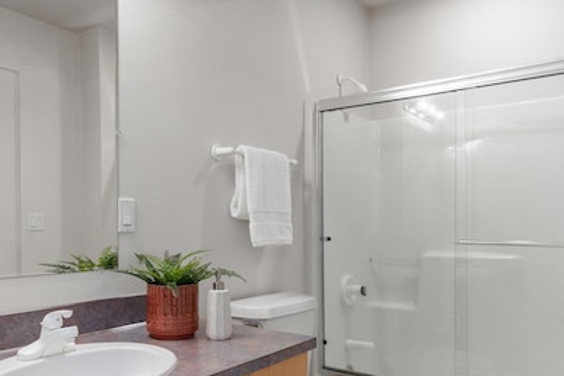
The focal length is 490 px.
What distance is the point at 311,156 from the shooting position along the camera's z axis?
2.62 metres

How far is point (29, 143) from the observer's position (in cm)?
133

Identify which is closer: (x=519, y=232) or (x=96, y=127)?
(x=96, y=127)

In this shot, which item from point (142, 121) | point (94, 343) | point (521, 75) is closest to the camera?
point (94, 343)

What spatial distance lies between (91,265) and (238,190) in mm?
701

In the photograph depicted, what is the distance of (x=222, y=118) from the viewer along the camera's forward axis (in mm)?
2033

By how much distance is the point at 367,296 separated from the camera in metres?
2.54

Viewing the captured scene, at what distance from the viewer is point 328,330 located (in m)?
2.56

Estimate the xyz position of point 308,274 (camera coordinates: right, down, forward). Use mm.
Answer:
(132, 455, 2549)

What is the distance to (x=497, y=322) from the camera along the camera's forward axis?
229 centimetres

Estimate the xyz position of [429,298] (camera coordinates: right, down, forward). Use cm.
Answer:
(71, 54, 241)

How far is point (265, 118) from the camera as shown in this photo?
2.30 meters

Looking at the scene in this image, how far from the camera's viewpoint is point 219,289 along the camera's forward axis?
1.43 meters

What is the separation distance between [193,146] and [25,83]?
66 centimetres

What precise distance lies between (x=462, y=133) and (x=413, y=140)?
8.9 inches

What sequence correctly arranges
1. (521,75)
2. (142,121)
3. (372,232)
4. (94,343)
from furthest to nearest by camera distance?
(372,232) > (521,75) > (142,121) > (94,343)

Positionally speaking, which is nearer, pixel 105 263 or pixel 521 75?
pixel 105 263

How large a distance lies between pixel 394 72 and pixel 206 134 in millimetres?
1722

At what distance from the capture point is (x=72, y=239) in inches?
55.6

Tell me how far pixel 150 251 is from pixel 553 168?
179 cm

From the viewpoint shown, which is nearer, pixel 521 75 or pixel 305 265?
pixel 521 75

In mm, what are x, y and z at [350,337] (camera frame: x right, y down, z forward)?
(349, 776, 2526)

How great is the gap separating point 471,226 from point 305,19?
52.5 inches
